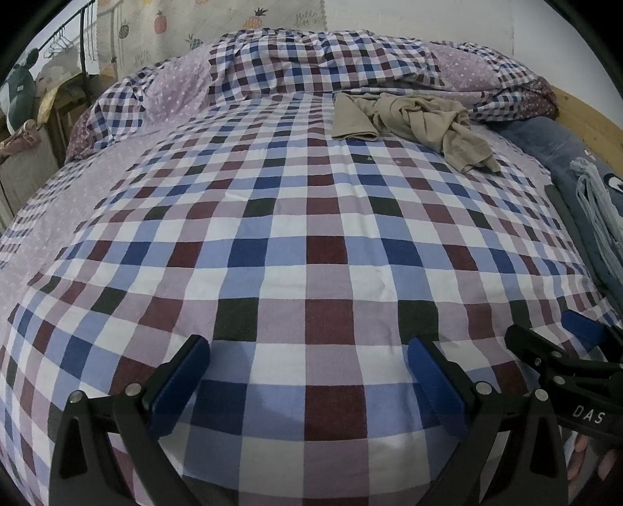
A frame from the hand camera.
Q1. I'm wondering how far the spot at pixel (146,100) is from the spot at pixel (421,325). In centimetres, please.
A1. 81.5 centimetres

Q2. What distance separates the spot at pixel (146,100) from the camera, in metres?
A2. 0.446 metres

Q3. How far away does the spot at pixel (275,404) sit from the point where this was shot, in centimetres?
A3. 8.3 centimetres

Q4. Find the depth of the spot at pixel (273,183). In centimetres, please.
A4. 21.1 centimetres

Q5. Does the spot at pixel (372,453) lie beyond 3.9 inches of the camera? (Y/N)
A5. N

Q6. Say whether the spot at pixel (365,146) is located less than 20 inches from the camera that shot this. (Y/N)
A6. Y

